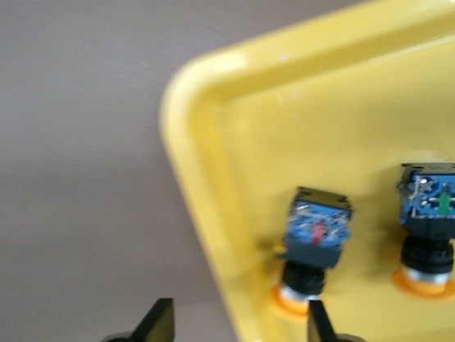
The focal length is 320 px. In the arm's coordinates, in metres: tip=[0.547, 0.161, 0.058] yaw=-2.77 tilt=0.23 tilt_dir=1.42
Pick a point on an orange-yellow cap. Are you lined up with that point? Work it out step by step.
Orange-yellow cap: pixel (438, 292)
Going straight down, the gripper lands at: (258, 257)
Offset right in the image ≈ 0.111 m
Offset up in the image ≈ -0.005 m
Image right, in the arm's axes = (cos(yaw), sin(yaw)) = (cos(-2.77), sin(-2.77)) = (-0.932, -0.363)
Image up, in the arm's axes = (-sin(yaw), cos(yaw)) = (0.363, -0.932)
Move = offset right * image right + offset up * image up = 0.111 * (-0.932, -0.363) + (-0.005) * (0.363, -0.932) = (-0.105, -0.036) m
New position = tip + move = (0.547, 0.161) + (-0.105, -0.036) = (0.442, 0.125) m
Distance to move = sqrt((-0.105)^2 + (-0.036)^2) = 0.111 m
Lined up (within 0.02 m)? 0.111 >= 0.02, so no
